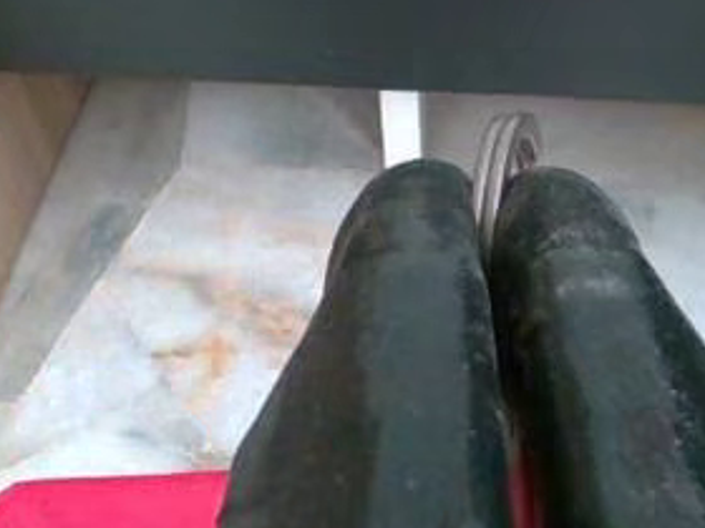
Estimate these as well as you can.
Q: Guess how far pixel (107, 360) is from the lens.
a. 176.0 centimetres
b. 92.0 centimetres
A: b
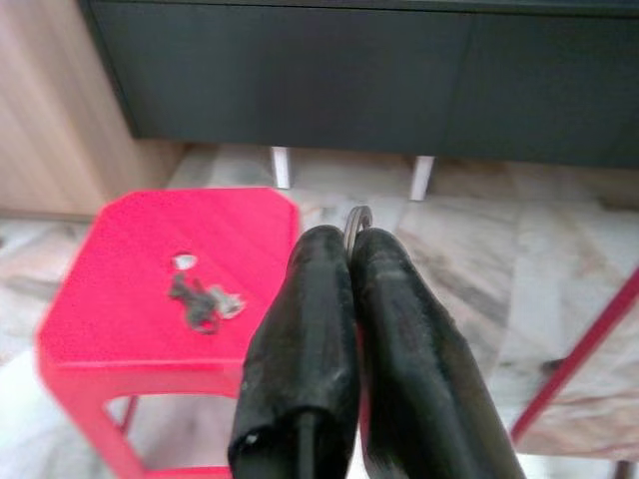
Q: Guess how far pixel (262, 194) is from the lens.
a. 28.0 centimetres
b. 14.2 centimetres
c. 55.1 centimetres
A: c
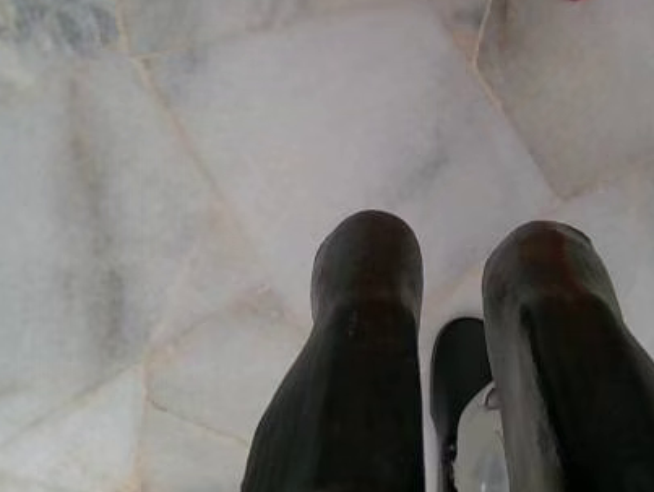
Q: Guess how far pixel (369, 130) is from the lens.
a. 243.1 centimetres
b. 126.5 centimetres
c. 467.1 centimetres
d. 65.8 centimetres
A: d
